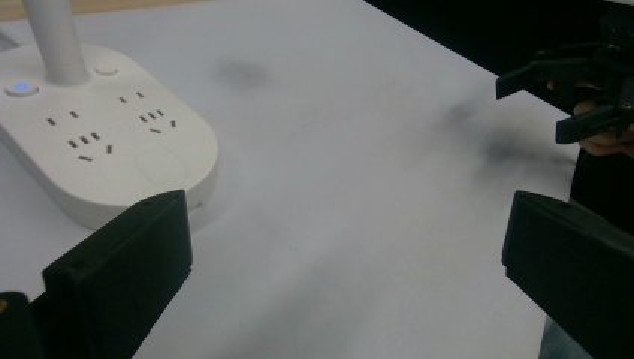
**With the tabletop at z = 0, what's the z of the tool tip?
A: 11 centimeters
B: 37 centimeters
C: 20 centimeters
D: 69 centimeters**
A

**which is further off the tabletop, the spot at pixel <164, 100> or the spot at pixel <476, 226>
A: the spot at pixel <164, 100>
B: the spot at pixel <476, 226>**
A

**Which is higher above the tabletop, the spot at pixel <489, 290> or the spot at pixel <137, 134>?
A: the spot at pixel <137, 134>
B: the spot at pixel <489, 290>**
A

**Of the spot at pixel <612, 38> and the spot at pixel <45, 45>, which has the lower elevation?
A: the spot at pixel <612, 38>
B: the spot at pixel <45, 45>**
B

